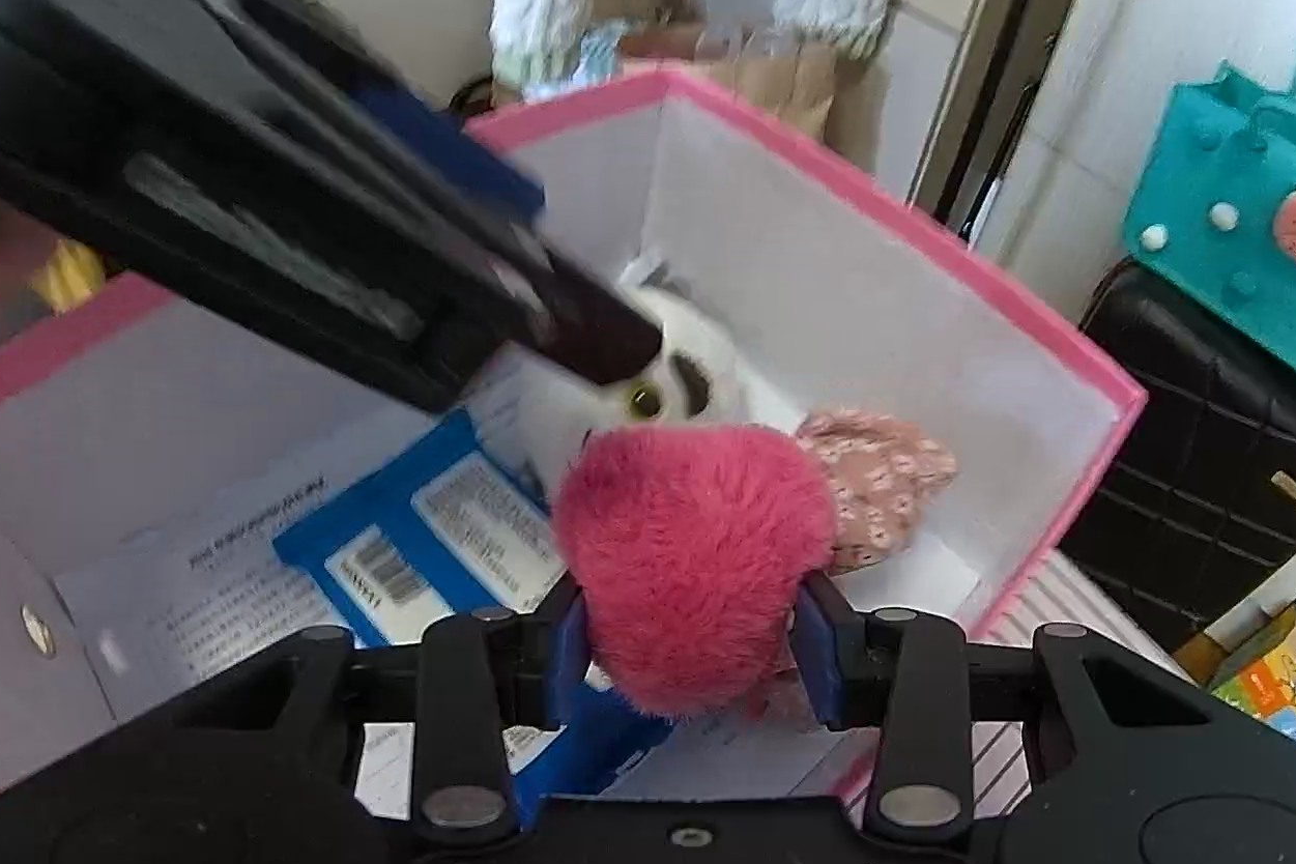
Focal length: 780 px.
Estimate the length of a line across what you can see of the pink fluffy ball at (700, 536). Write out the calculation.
Physical size ≈ 5.1 cm
Edge pixels: (665, 428), (749, 688)
Apparent size = sqrt((749 - 665)^2 + (688 - 428)^2) = 273 px
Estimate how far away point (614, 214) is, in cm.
30.2
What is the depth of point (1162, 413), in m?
0.67
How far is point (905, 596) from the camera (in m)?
0.26
